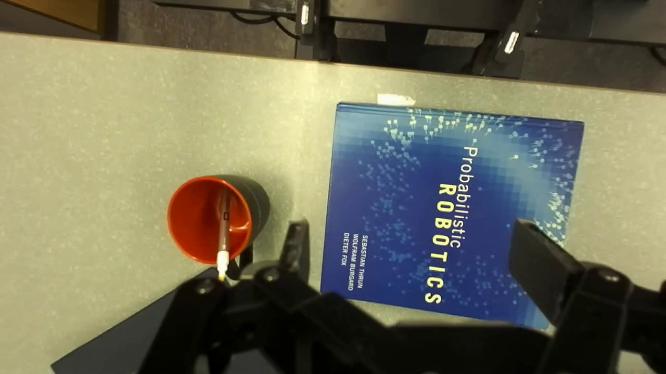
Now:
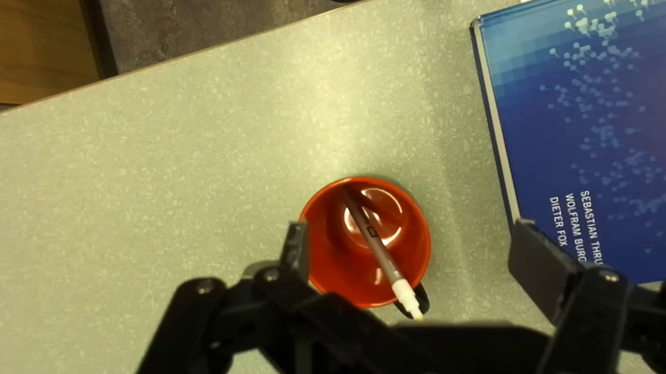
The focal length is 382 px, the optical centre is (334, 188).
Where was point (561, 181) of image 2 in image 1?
[353, 224]
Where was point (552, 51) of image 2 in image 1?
[372, 142]
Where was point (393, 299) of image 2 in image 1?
[215, 261]
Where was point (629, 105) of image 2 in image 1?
[405, 192]
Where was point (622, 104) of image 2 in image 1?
[401, 190]
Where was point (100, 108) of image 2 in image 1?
[73, 59]
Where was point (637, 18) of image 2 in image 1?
[424, 141]
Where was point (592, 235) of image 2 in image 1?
[361, 264]
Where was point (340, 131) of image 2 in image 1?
[238, 140]
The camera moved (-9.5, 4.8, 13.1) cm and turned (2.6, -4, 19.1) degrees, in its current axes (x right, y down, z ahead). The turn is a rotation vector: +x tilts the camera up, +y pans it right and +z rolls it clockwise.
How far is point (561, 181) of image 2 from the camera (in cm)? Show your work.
Same point in image 1: (353, 224)
Lens distortion: small
With the camera's turn undone = (353, 224) rotated by (-2.6, 4, -19.1) degrees = (393, 229)
Parallax in x = 393 - 561 = -168 px
Pixels from centre = 393 - 334 = 59 px
Depth = (focal length * move right - pixels from centre * move ahead) / parallax = (382 * (-9.5) - 59 * 13.1) / (-168) = (-3629 - 772.9) / (-168) = -4401.9 / (-168) = 26.2 cm
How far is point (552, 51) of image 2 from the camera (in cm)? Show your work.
Same point in image 1: (372, 142)
Lens distortion: small
With the camera's turn undone = (372, 142) rotated by (-2.6, 4, -19.1) degrees = (384, 145)
Parallax in x = 384 - 552 = -168 px
Pixels from centre = 384 - 334 = 50 px
Depth = (focal length * move right - pixels from centre * move ahead) / parallax = (382 * (-9.5) - 50 * 13.1) / (-168) = (-3629 - 655) / (-168) = -4284 / (-168) = 25.5 cm
